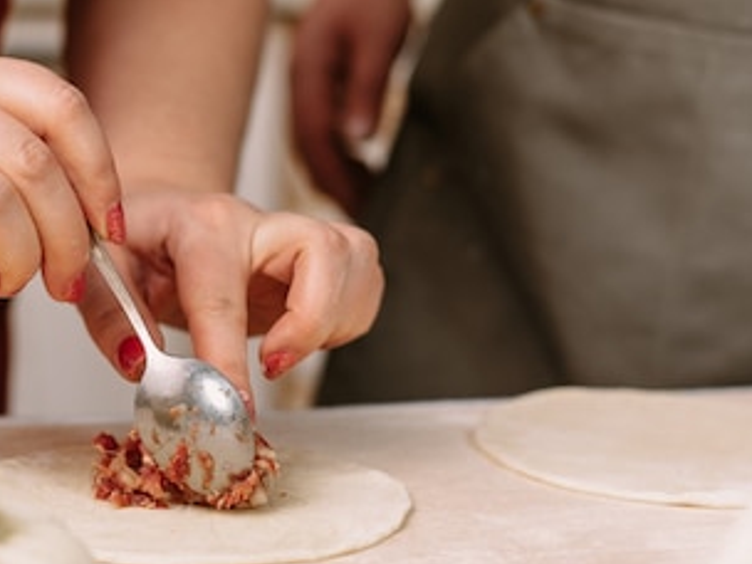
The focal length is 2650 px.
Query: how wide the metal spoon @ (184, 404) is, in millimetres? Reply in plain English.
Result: Around 29 millimeters, I'd say.
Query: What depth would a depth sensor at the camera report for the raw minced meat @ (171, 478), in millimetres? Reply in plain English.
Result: I'd estimate 747 millimeters.
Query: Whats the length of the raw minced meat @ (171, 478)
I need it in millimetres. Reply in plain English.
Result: Looks like 49 millimeters.
